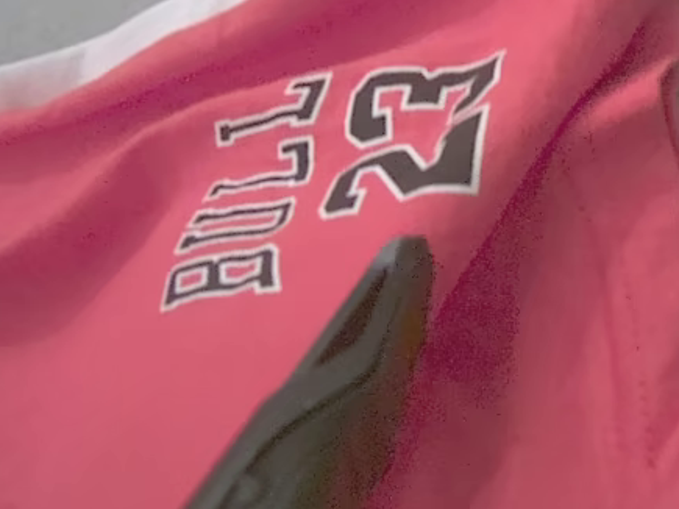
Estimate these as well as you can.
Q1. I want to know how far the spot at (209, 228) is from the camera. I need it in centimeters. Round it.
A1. 15 cm

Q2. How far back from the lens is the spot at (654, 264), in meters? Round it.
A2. 0.11 m

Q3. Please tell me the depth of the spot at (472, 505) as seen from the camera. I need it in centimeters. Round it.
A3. 11 cm

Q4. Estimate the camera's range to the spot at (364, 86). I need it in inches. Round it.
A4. 6 in

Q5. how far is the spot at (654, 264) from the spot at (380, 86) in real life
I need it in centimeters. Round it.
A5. 6 cm

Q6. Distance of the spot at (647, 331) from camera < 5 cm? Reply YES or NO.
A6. NO

